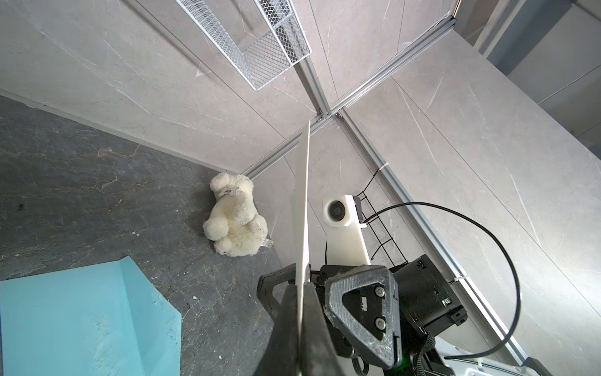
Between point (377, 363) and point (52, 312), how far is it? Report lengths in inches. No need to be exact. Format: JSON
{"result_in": 13}
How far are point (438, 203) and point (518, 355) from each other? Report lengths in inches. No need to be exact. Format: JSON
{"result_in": 15}
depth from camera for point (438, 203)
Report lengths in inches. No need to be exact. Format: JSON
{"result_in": 26}
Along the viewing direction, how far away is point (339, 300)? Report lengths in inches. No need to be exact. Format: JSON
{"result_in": 5}
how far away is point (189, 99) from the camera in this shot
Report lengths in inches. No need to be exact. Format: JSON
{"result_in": 19}
